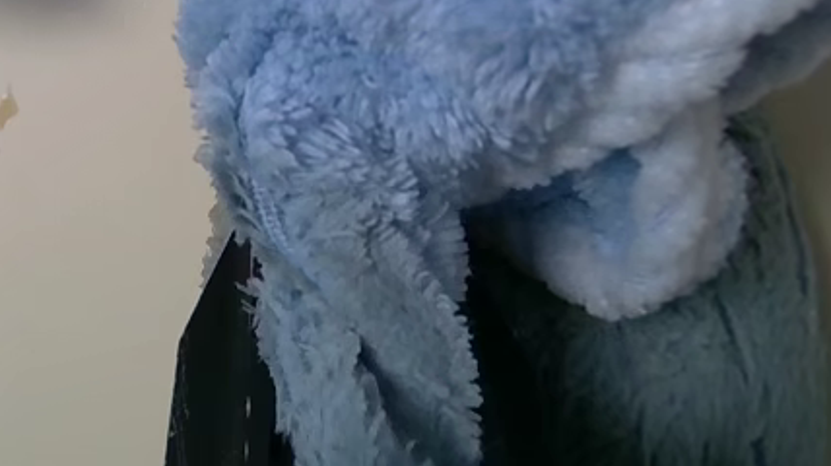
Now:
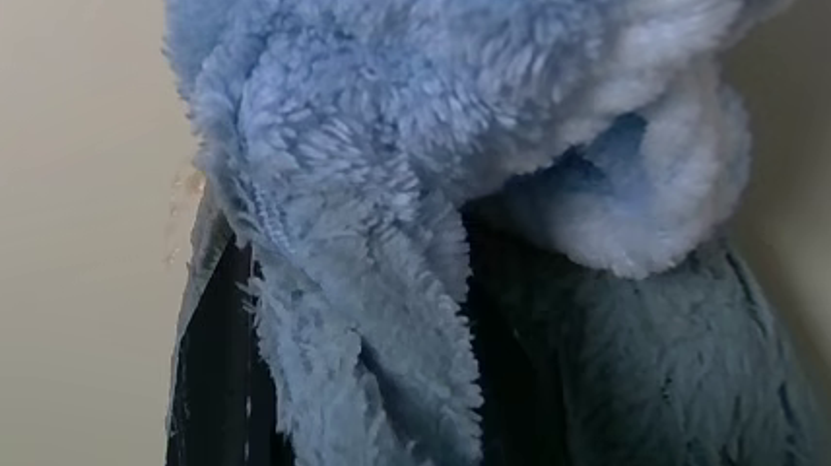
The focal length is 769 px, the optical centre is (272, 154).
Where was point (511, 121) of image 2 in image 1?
moved
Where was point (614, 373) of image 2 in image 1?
moved
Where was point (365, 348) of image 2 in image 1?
moved
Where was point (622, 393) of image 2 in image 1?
moved
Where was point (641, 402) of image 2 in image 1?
moved
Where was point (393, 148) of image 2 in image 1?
moved
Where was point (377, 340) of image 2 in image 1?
moved
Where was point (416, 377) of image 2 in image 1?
moved
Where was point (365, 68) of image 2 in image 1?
moved
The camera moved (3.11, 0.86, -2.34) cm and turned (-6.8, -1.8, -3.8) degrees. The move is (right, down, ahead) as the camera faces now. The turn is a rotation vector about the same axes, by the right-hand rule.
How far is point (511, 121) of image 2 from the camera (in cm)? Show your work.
In image 1: it moved, so can't triangulate
Depth by eye ≈ 6.7 cm
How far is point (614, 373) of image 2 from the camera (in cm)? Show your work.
In image 1: it moved, so can't triangulate
Depth by eye ≈ 8.8 cm
